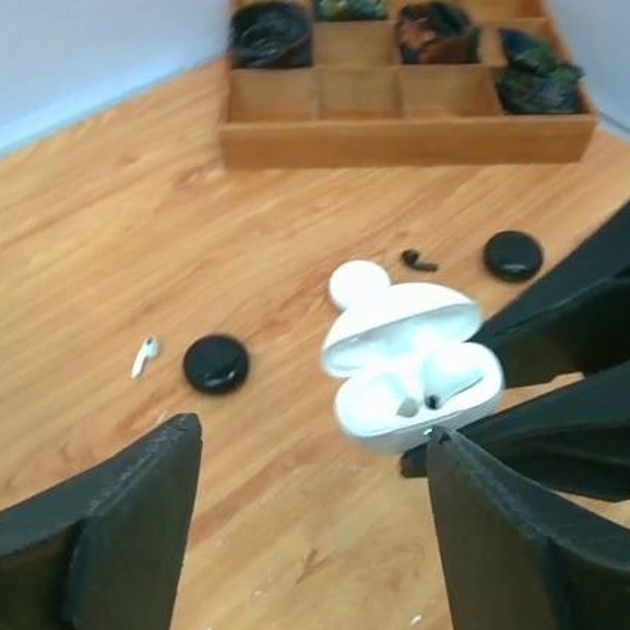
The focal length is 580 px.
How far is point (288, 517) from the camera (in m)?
0.379
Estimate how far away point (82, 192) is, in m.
0.547
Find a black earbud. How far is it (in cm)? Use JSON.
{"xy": [419, 262], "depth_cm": 49.0}
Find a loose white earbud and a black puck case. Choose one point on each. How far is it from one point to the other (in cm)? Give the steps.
Loose white earbud: at (143, 355), depth ≈ 44.1 cm
Black puck case: at (216, 362), depth ≈ 42.1 cm
Difference in the image plane ≈ 5.9 cm
Depth difference = 44.1 - 42.1 = 2.0 cm
Straight-line distance = √(difference in the image plane² + depth difference²) = √(5.9² + 2.0²) = 6.2 cm
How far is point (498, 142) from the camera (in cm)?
54.1
